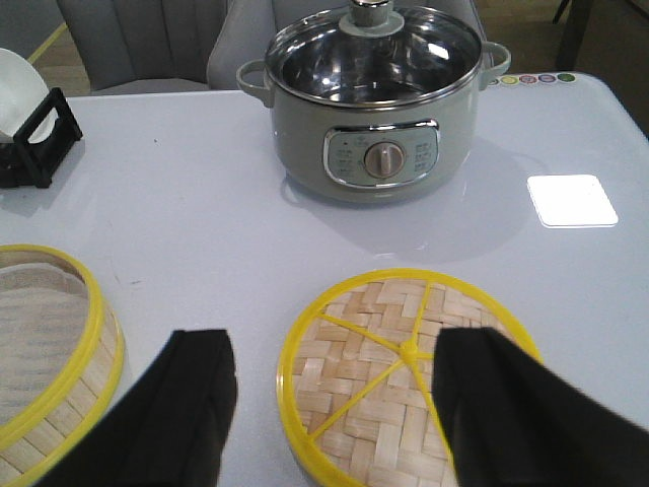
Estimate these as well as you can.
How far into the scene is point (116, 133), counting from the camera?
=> approx. 0.742 metres
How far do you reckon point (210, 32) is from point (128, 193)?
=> approx. 0.848 metres
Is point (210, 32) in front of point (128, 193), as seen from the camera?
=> no
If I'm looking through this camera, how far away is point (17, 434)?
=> approx. 0.355 metres
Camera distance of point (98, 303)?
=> approx. 0.433 metres
